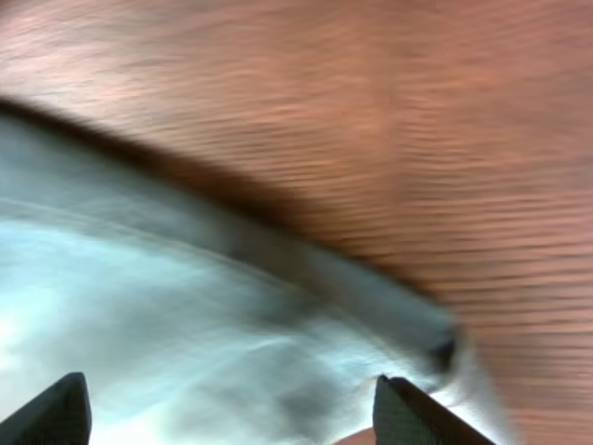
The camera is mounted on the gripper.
ok so the surface at <85, 237> and the surface at <179, 85>, which one is further away from the camera in this shot
A. the surface at <179, 85>
B. the surface at <85, 237>
B.
How far from the camera would you say the surface at <280, 232> is?
A. 0.329m
B. 0.150m
B.
Is it more than 0.36m from the camera to the surface at <188, 405>?
A. No
B. Yes
A.
What's the distance to the surface at <559, 283> from the camera position?
A. 0.065m
B. 0.139m
C. 0.645m
D. 0.300m
B.
